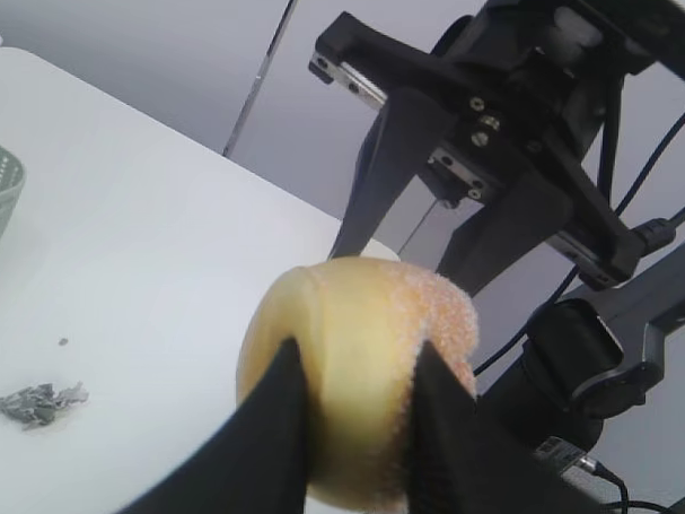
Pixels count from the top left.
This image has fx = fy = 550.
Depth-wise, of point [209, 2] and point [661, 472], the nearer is point [209, 2].
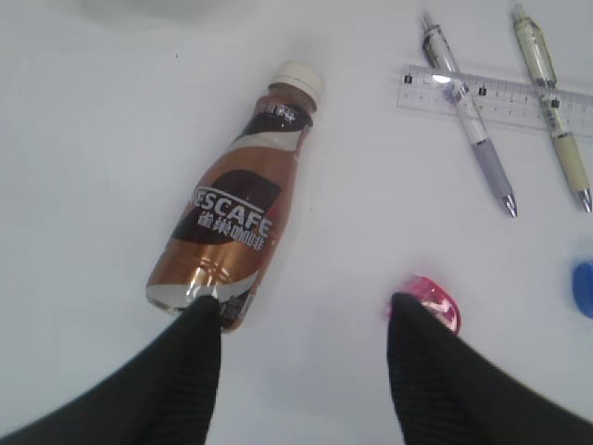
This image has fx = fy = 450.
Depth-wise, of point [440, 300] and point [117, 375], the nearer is point [117, 375].
